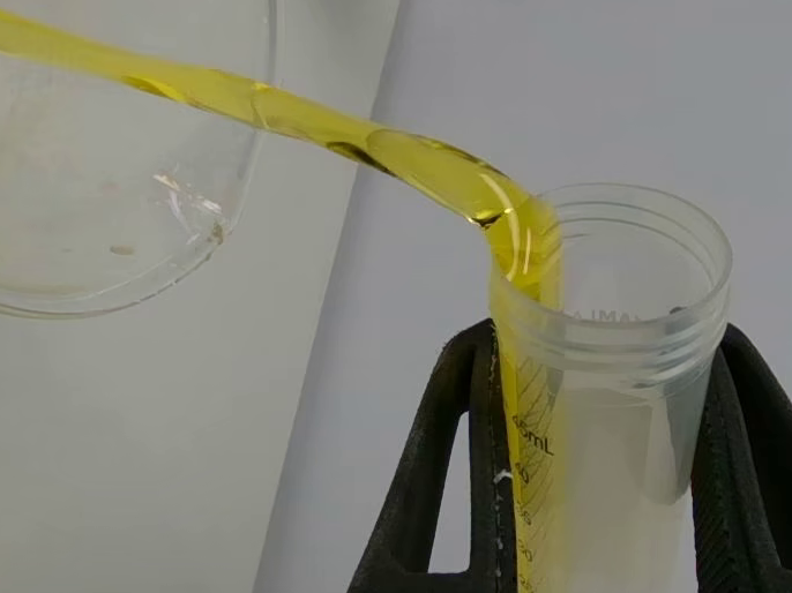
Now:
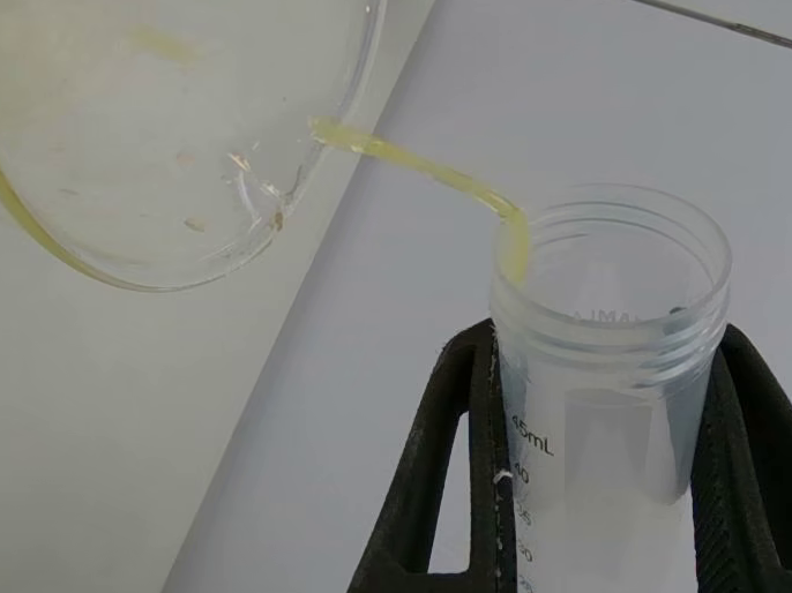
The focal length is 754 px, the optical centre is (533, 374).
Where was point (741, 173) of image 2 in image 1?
[739, 122]
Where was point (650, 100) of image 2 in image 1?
[630, 70]
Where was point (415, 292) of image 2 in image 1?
[431, 311]
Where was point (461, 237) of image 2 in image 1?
[466, 247]
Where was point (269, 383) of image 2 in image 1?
[305, 431]
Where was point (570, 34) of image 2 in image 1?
[537, 22]
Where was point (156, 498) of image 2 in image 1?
[210, 564]
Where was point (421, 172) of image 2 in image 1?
[415, 191]
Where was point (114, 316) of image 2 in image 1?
[128, 388]
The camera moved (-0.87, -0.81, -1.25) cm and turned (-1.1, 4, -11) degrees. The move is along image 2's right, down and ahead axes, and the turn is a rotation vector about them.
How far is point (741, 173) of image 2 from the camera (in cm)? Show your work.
In image 1: (739, 122)
Lens distortion: small
Without the rotation = (739, 122) rotated by (1.1, -4, 11) degrees = (730, 149)
Parallax in y = 149 - 173 = -24 px
Pixels from centre = 149 - 374 = -225 px
Depth = (focal length * move down - pixels from centre * move ahead) / parallax = (754 * (-0.81) - (-225) * (-1.25)) / (-24) = (-610.74 - 281.25) / (-24) = -891.99 / (-24) = 37.2 cm
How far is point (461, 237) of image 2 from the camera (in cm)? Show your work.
In image 1: (466, 247)
Lens distortion: small
Without the rotation = (466, 247) rotated by (1.1, -4, 11) degrees = (440, 215)
Parallax in y = 215 - 237 = -22 px
Pixels from centre = 215 - 374 = -159 px
Depth = (focal length * move down - pixels from centre * move ahead) / parallax = (754 * (-0.81) - (-159) * (-1.25)) / (-22) = (-610.74 - 198.75) / (-22) = -809.49 / (-22) = 36.8 cm
